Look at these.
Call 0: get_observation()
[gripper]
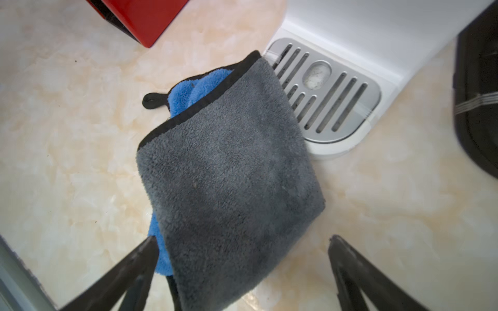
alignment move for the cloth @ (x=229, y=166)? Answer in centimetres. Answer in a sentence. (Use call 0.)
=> Along its own axes, the gripper should go toward the cloth @ (x=229, y=166) by 1.1 cm left and 1.9 cm up.
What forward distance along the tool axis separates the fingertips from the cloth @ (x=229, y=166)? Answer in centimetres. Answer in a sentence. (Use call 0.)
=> Along the tool axis, the cloth @ (x=229, y=166) sits beyond the tool tip by 4.7 cm.
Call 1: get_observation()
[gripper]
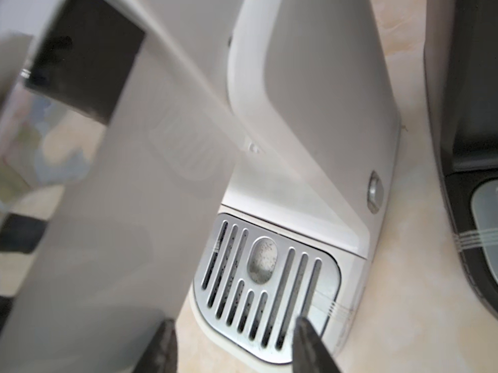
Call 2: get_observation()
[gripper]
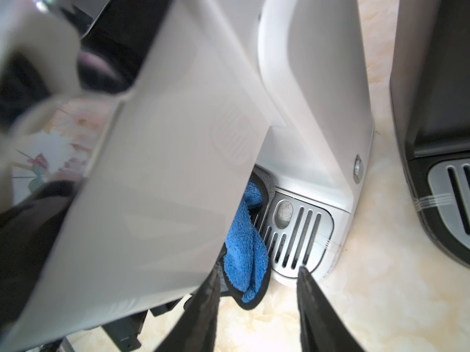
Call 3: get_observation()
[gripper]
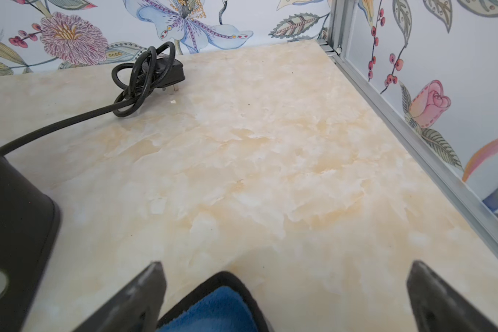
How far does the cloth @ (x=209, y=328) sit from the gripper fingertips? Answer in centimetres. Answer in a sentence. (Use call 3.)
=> The distance from the fingertips to the cloth @ (x=209, y=328) is 7.2 cm.
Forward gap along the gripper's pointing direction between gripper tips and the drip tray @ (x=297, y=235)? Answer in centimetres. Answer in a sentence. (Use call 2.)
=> The forward distance from the fingertips along the approach axis to the drip tray @ (x=297, y=235) is 8.5 cm.
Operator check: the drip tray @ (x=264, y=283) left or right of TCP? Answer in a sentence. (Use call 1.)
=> Relative to the gripper, the drip tray @ (x=264, y=283) is on the right.
